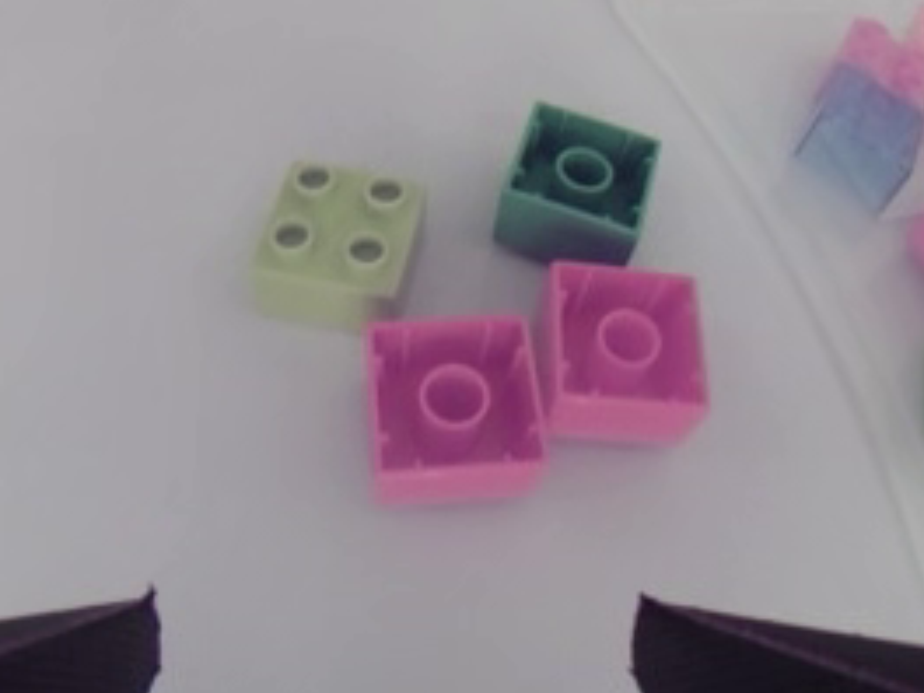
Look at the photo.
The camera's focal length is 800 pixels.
> How wide does the hand have to open to take the lime green brick at (334,260) (cm)? Format: JSON
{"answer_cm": 3}
> narrower than 5 cm, the pink brick at (456,435)? Format: JSON
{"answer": true}
> Camera-to-lime green brick at (334,260) range (cm)? Format: JSON
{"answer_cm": 16}
